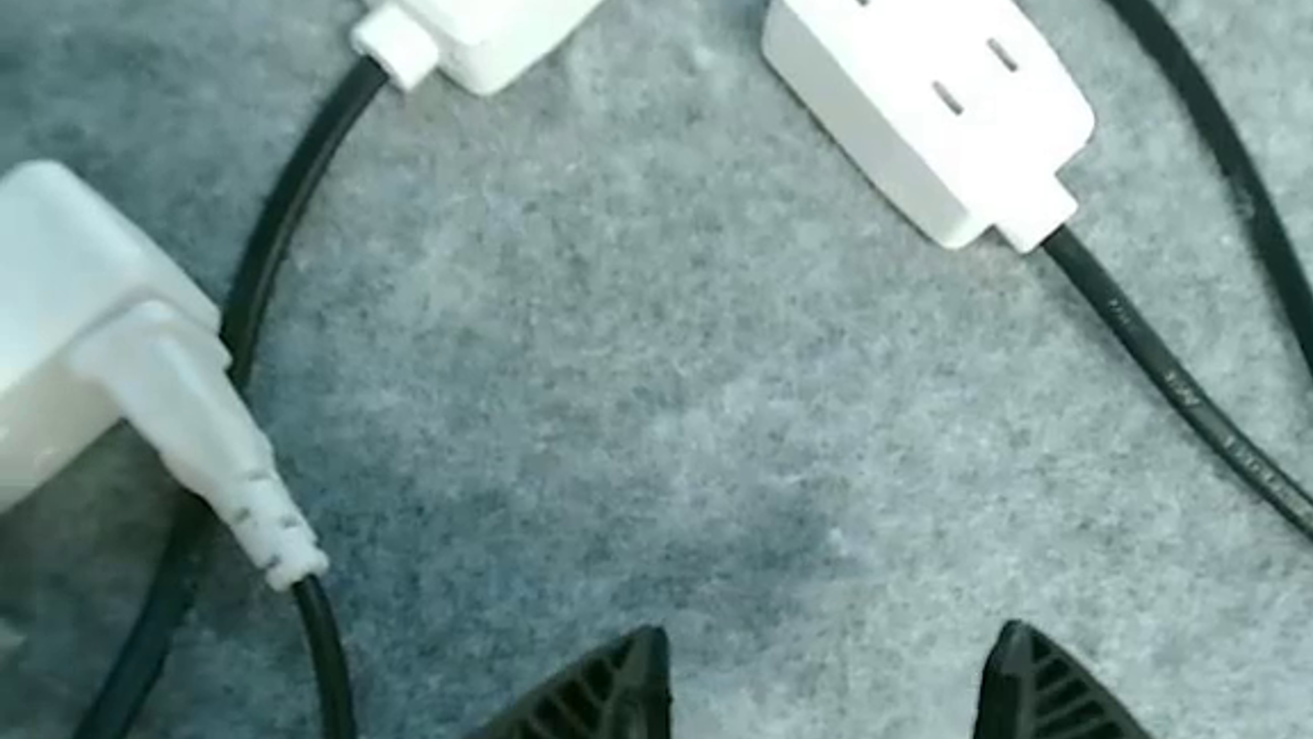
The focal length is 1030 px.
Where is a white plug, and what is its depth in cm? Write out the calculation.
Position in the image: (899, 42)
Edge pixels: (852, 159), (1022, 14)
Span in the image = √((1022 − 852)² + (159 − 14)²) = 223 px
True span ≈ 3.3 cm
Distance = focal length × true span ÷ span in the image = 1030 × 3.3 ÷ 223 = 15.2 cm
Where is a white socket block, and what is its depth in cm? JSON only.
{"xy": [78, 265], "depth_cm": 12.6}
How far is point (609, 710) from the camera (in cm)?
10.8
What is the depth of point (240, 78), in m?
0.159
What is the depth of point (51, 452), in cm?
14.0
